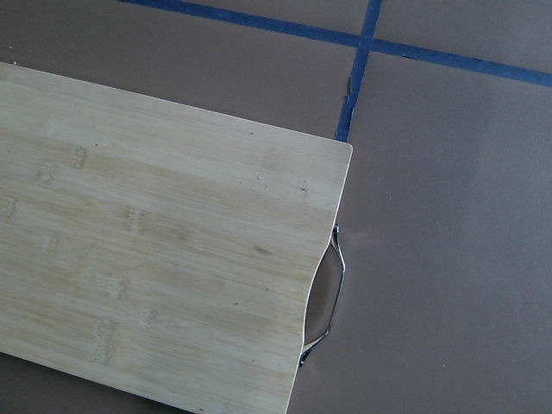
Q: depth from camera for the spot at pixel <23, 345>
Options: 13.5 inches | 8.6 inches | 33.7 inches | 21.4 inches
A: 13.5 inches
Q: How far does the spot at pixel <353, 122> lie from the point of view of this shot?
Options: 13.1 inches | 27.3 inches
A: 13.1 inches
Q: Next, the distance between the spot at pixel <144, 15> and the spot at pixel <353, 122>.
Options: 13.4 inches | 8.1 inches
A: 8.1 inches
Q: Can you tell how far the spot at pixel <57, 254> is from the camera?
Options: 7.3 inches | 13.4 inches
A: 13.4 inches
